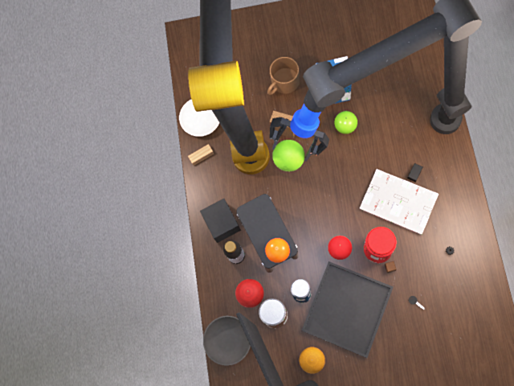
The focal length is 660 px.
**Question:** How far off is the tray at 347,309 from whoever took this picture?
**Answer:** Around 1.89 m

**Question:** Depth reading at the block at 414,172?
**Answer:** Around 1.97 m

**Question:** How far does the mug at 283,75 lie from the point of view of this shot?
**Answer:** Around 2.11 m

